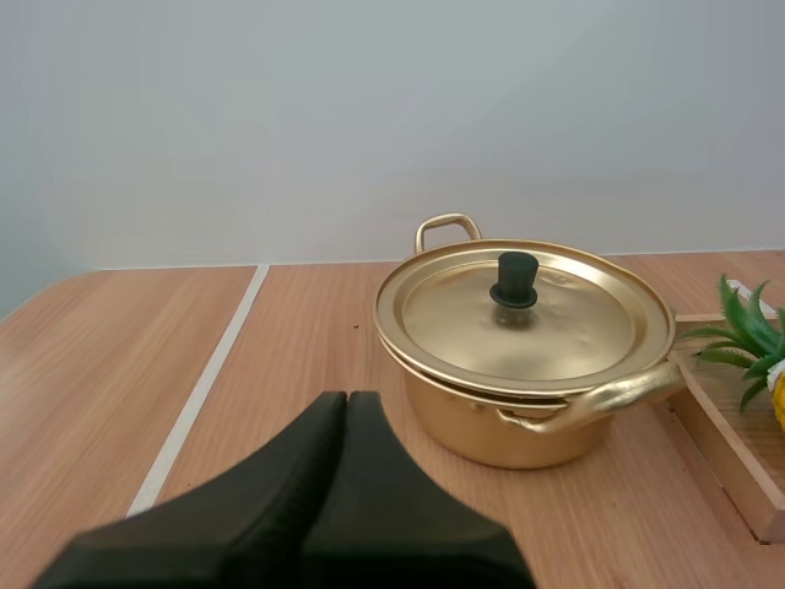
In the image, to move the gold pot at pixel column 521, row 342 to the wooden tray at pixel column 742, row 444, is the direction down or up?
Down.
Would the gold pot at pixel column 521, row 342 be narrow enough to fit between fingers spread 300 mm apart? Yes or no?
Yes.
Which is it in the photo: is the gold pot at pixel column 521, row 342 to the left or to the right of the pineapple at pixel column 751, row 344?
Left.
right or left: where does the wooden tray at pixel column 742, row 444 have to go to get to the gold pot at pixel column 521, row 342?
Left.
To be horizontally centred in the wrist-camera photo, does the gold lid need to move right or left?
Left.
